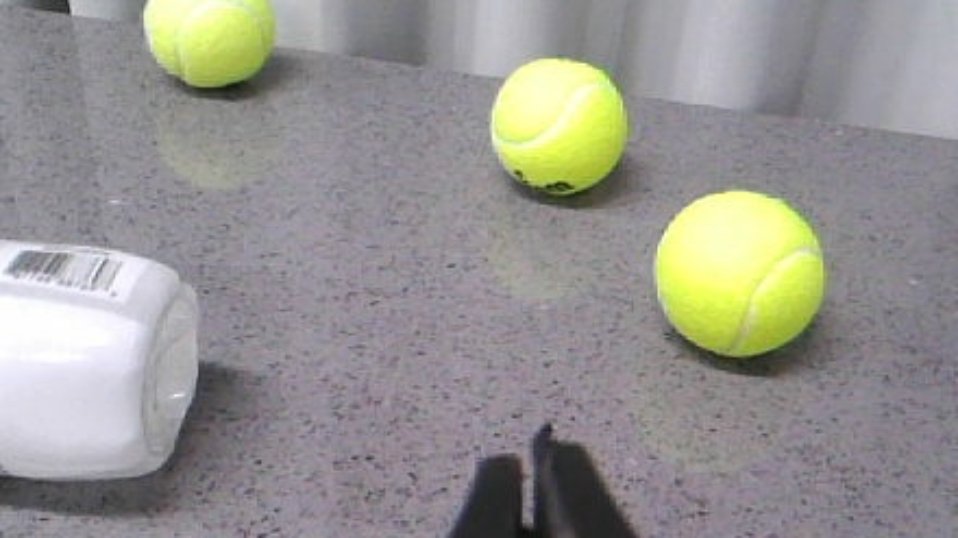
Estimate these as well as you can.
the Wilson tennis ball at (558, 120) physical width (centimetres): 6.7
depth of the Wilson tennis ball at (558, 120) (centimetres): 50.3
